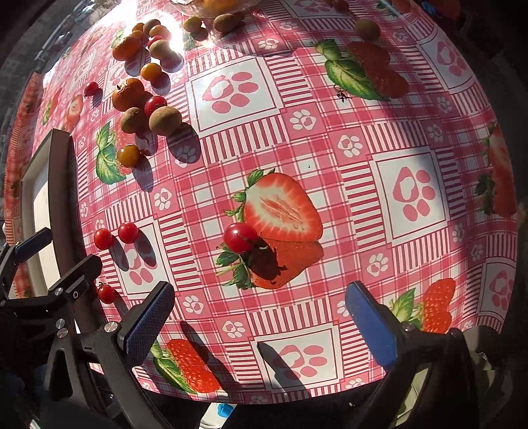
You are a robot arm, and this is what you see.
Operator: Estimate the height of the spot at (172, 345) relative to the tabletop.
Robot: About 0.000 m
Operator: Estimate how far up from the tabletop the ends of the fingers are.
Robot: About 0.020 m
